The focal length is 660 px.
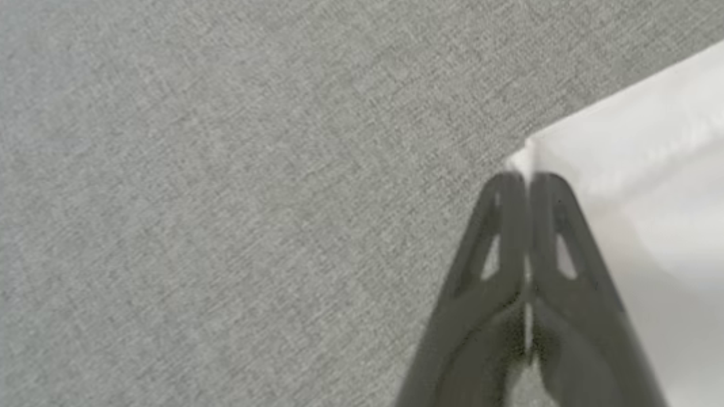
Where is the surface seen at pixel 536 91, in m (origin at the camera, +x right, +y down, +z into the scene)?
(0.045, -0.029, 0.169)

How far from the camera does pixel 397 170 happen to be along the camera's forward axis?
0.587 feet

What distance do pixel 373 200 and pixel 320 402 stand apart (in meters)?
0.052

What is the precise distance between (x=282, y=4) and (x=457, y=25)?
5.4 centimetres

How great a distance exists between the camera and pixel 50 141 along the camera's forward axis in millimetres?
220

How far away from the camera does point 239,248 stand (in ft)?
0.628

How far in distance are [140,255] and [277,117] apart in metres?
0.053

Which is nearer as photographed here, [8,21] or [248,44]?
[248,44]

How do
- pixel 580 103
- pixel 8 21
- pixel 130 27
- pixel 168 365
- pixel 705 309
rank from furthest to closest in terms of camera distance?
pixel 8 21 → pixel 130 27 → pixel 168 365 → pixel 580 103 → pixel 705 309

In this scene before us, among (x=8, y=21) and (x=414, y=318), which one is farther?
(x=8, y=21)

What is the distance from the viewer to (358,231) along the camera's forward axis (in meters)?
0.180

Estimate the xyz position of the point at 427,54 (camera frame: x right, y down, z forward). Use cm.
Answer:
(1.8, -4.1, 18.1)

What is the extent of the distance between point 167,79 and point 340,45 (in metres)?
0.053

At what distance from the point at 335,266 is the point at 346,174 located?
0.080 ft

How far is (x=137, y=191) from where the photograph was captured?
0.205 m

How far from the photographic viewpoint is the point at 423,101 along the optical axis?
179 millimetres

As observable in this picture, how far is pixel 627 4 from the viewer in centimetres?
16.3

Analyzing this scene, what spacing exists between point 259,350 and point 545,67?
0.104m

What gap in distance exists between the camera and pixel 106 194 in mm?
209

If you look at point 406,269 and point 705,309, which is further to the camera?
point 406,269

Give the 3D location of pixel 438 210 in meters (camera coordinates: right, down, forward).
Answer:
(0.020, 0.002, 0.173)

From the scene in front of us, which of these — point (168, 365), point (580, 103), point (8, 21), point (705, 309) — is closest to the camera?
point (705, 309)

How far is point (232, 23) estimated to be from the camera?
205 mm
